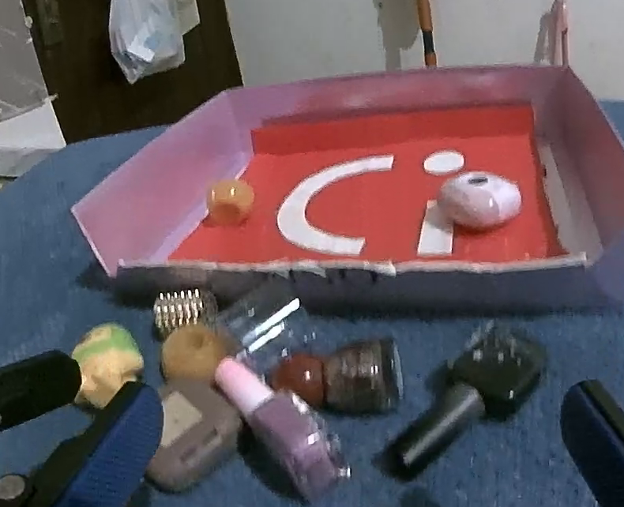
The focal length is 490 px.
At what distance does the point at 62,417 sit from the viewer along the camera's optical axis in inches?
9.16

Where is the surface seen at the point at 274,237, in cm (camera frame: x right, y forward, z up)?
(-2.6, 33.5, 1.1)

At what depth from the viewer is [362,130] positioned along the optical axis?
0.418 m

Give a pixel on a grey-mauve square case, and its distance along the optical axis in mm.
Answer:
(193, 437), 187 mm

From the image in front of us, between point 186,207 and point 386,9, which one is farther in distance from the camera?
point 386,9

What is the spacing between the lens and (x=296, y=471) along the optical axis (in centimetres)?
16.1

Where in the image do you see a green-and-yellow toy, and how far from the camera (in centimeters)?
(108,360), 22.1 centimeters

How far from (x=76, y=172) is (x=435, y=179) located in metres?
0.462

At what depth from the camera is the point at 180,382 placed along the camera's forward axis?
217mm

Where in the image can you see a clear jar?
(272,323)

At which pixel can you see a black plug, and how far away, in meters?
(470, 398), 0.176 meters

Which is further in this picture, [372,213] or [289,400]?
[372,213]

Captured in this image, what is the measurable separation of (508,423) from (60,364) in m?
0.171

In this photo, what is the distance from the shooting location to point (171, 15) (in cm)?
107.5

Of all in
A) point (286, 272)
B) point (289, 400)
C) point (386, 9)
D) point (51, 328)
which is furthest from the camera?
point (386, 9)

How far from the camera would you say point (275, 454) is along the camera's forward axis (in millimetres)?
167

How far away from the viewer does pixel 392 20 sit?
53.10 inches

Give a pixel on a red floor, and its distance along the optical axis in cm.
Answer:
[530,231], 27.4 cm

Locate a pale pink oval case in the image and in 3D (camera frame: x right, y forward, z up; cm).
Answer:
(479, 200), at (9.9, 27.5, 3.1)

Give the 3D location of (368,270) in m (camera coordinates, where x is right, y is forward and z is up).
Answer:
(0.026, 0.223, -0.008)

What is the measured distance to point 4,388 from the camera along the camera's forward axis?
12.3 cm

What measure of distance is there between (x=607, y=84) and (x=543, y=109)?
114.7 cm

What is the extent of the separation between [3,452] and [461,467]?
0.239 metres
